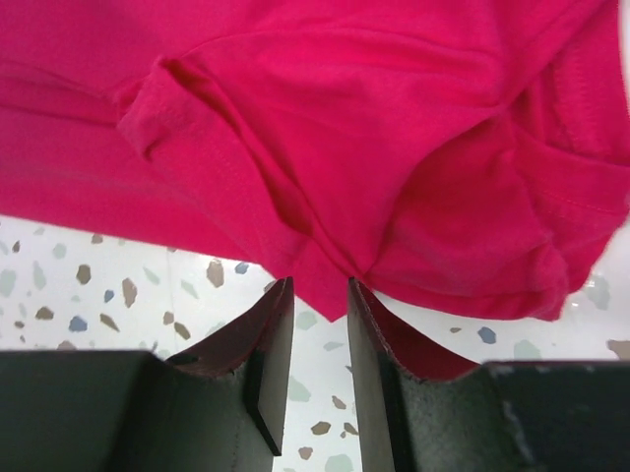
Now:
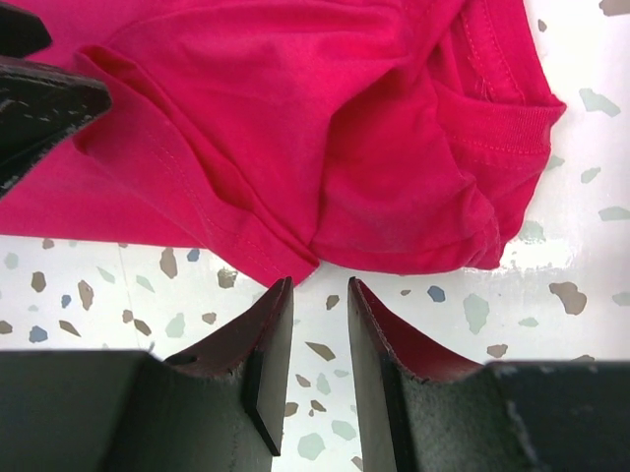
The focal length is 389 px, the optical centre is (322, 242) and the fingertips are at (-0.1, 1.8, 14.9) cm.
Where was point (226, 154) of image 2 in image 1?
[292, 178]
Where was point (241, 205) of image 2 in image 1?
[301, 228]
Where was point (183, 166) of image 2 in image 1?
[246, 184]
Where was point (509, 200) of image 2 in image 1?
[578, 254]
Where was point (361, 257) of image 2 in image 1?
[419, 293]
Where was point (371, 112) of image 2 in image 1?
[445, 150]
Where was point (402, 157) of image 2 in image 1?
[474, 201]
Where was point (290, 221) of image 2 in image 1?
[350, 250]
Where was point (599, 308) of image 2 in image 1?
out of view
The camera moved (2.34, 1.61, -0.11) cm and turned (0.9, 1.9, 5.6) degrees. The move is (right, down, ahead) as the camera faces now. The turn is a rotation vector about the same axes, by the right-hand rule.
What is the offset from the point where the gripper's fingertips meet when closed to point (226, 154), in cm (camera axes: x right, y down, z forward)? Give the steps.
Same point in image 1: (292, 178)
Lens distortion: small
Corrected for the turn = (292, 178) rotated by (-0.9, -1.9, -5.6) degrees = (273, 188)
Shift in x = 273 − 226 = 47 px
Pixels from centre = 273 − 322 = -49 px
Depth = (focal length × move right − pixels from centre × move ahead) ÷ shift = (389 × 2.34 − (-49) × (-0.11)) ÷ 47 = (910.26 − 5.39) ÷ 47 = 904.87 ÷ 47 = 19.3 cm
Right of the camera = (x − centre x) × depth ÷ focal length = (226 − 322) × 19.3 ÷ 389 = -4.8 cm
Down from the camera = (y − centre y) × depth ÷ focal length = (154 − 242) × 19.3 ÷ 389 = -4.4 cm
From the fingertips = (right, down, depth) − fingertips = (-4.8, -4.4, 19.3) − (-0.1, 1.8, 14.9) = (-4.7, -6.2, 4.4) cm
Between the fingers? no
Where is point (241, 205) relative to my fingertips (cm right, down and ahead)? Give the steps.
Same point in image 1: (301, 228)
Lens distortion: small
Corrected for the turn = (301, 228) rotated by (-0.9, -1.9, -5.6) degrees = (287, 237)
Shift in x = 287 − 241 = 46 px
Pixels from centre = 287 − 322 = -35 px
Depth = (focal length × move right − pixels from centre × move ahead) ÷ shift = (389 × 2.34 − (-35) × (-0.11)) ÷ 46 = (910.26 − 3.85) ÷ 46 = 906.41 ÷ 46 = 19.7 cm
Right of the camera = (x − centre x) × depth ÷ focal length = (241 − 322) × 19.7 ÷ 389 = -4.1 cm
Down from the camera = (y − centre y) × depth ÷ focal length = (205 − 242) × 19.7 ÷ 389 = -1.9 cm
From the fingertips = (right, down, depth) − fingertips = (-4.1, -1.9, 19.7) − (-0.1, 1.8, 14.9) = (-4.0, -3.7, 4.8) cm
Between the fingers? no
